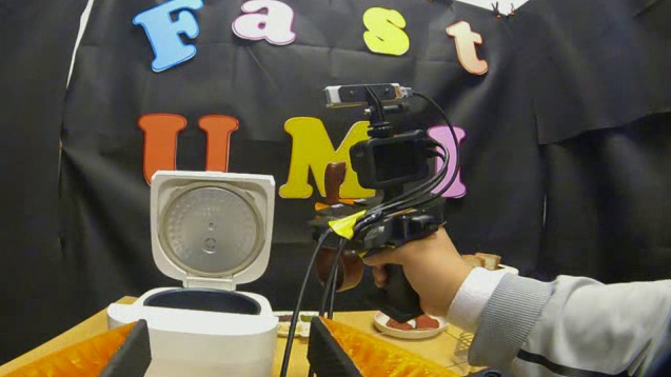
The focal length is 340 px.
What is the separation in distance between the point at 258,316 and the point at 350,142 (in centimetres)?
77.6

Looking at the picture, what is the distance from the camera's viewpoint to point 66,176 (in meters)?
0.807

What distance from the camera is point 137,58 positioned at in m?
0.902

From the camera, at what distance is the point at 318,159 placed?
3.445ft

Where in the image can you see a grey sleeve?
(579, 320)

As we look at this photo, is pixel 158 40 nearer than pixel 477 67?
Yes

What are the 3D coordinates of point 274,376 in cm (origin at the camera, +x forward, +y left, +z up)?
(48.5, 7.9, -36.4)

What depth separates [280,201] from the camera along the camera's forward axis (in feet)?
3.397

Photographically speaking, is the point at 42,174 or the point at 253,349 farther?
the point at 42,174

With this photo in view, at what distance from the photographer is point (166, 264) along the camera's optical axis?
560 millimetres

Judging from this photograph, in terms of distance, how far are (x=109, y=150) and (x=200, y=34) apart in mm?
547

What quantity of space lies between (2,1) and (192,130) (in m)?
0.766

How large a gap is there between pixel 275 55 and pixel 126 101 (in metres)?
0.522

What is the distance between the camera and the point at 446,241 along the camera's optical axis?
316 millimetres

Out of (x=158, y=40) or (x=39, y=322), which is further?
(x=158, y=40)

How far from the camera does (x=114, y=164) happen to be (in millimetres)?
871

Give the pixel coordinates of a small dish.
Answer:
[406,323]

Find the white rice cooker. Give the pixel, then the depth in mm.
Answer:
(208, 346), 321 mm

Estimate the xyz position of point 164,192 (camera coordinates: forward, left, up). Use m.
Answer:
(0.541, 0.301, -0.009)

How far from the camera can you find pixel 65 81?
2.513 feet
